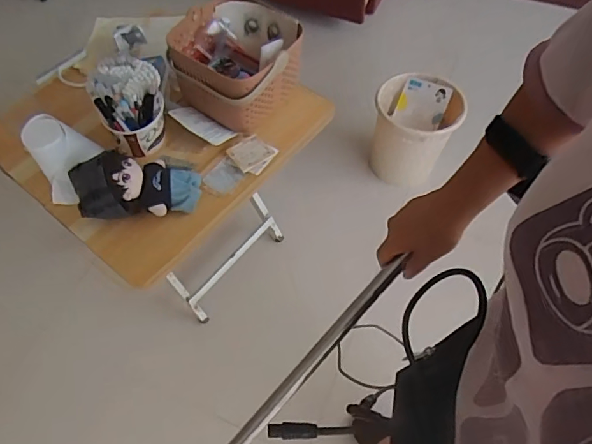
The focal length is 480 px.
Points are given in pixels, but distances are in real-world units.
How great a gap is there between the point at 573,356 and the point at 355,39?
1.855 meters

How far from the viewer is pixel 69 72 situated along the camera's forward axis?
1.035m

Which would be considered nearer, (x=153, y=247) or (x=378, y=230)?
(x=153, y=247)

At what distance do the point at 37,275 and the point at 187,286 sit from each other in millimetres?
514

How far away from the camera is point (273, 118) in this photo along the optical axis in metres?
1.016

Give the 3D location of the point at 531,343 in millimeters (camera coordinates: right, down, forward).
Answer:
(113, 59, 238)

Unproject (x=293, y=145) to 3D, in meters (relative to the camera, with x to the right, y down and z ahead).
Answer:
(-0.009, -0.161, 1.016)

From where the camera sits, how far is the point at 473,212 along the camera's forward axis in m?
0.504

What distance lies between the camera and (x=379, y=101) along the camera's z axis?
4.632 ft

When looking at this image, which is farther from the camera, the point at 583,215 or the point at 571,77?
the point at 571,77

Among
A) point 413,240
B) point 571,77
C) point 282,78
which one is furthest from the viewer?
point 282,78

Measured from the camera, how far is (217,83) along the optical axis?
0.873 meters

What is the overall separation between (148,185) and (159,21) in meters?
0.478

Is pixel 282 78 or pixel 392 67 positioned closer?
pixel 282 78

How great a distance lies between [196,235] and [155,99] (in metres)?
0.269

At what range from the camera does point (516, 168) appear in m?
0.475

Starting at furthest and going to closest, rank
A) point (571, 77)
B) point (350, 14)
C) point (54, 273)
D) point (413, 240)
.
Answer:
point (350, 14), point (54, 273), point (413, 240), point (571, 77)

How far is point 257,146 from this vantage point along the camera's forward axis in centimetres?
95.8

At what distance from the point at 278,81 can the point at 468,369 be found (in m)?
0.767

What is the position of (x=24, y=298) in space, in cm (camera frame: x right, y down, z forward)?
(-81.7, 23.1, 135.3)

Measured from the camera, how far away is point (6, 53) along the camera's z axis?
6.131ft

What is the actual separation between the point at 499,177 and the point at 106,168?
0.627 meters

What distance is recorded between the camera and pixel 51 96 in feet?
3.188
